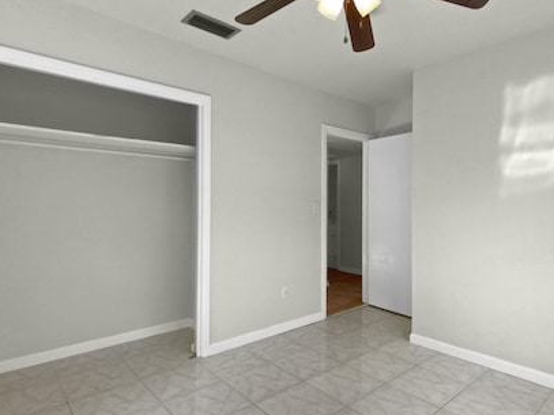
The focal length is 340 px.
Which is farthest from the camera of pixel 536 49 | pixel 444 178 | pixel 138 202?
pixel 138 202

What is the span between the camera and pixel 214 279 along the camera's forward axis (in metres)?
3.04

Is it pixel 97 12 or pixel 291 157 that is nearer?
pixel 97 12

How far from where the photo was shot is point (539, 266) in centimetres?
227

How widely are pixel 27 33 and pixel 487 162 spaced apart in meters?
3.31

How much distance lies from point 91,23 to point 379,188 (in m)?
3.17

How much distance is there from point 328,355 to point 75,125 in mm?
3018

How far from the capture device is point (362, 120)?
4.19 m

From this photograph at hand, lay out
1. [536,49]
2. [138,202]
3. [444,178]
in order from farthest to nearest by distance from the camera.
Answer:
[138,202], [444,178], [536,49]

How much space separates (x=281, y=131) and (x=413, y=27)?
154 centimetres

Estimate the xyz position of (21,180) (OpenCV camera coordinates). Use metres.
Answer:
(-1.98, -0.22, 2.95)

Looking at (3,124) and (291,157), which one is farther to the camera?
(291,157)

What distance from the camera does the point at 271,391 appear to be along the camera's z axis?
240 centimetres

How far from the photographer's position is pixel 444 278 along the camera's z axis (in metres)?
2.85

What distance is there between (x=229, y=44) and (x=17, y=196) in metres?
2.06

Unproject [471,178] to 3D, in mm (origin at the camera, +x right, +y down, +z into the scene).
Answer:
(1649, -240, 2650)

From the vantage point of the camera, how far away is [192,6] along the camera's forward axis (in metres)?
2.31

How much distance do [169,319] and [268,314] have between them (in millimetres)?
1057

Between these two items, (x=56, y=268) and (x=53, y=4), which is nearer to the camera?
(x=53, y=4)

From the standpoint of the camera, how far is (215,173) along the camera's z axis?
304 cm

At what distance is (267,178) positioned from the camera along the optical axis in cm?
336

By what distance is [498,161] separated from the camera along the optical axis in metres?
2.48

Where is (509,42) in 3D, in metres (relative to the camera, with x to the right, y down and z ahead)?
(1.83, -1.29, 2.41)
